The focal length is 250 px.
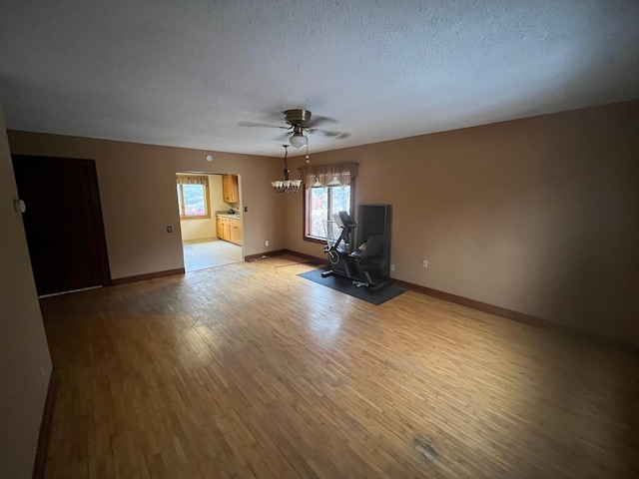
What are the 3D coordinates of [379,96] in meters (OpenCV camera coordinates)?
(0.53, -1.25, 2.19)

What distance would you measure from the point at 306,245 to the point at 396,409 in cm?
431

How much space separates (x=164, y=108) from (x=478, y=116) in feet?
10.8

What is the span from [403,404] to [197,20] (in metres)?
2.67

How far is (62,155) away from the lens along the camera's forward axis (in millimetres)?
3613

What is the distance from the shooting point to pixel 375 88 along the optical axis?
2027 millimetres

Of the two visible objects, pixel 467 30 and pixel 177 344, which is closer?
pixel 467 30

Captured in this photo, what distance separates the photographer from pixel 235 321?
10.00ft

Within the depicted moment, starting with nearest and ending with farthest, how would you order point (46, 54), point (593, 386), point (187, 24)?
point (187, 24) → point (46, 54) → point (593, 386)

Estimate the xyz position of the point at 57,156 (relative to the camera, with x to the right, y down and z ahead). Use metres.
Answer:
(-3.73, -1.19, 3.59)

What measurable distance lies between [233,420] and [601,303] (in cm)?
362

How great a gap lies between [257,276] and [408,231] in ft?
9.18

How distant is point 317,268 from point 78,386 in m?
3.74

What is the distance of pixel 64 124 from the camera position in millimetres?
3025

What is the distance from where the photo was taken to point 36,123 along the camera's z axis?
297 cm

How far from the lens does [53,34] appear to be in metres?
1.31

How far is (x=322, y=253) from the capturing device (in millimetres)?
5543

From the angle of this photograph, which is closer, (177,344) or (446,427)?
(446,427)

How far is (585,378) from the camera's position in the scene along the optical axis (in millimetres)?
2129

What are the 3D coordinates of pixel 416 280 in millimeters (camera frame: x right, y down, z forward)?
(1542, 656, 3990)

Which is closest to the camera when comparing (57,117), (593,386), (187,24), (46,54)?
(187,24)

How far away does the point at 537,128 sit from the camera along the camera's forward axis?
2.76 metres

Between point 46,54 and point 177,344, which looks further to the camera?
point 177,344
